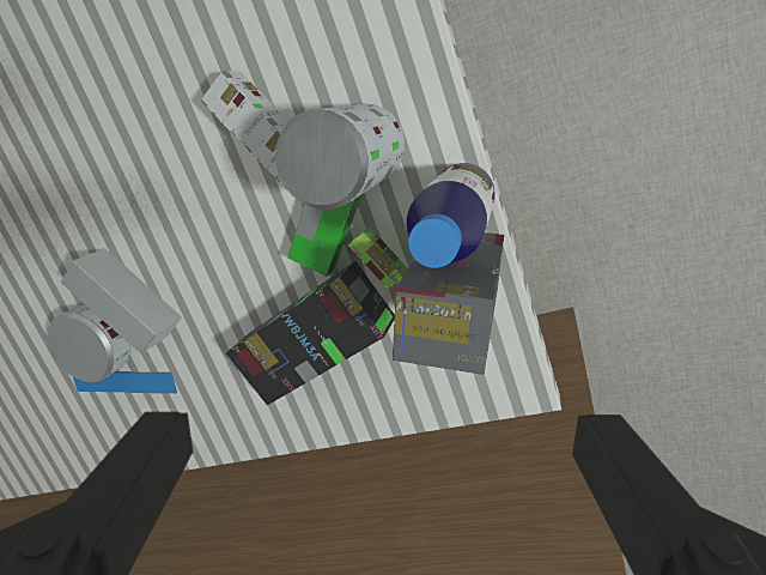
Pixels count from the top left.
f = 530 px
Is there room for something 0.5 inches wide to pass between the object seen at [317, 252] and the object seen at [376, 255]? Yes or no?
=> no
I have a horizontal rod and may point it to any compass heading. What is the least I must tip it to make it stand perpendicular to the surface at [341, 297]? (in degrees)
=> 90 deg
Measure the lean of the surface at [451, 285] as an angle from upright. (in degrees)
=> 0 deg
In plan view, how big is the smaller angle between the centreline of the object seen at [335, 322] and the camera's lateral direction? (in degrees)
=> 37 deg
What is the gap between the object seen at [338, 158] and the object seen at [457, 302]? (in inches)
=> 2.4 inches
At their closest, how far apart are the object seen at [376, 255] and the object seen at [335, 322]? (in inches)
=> 0.6 inches
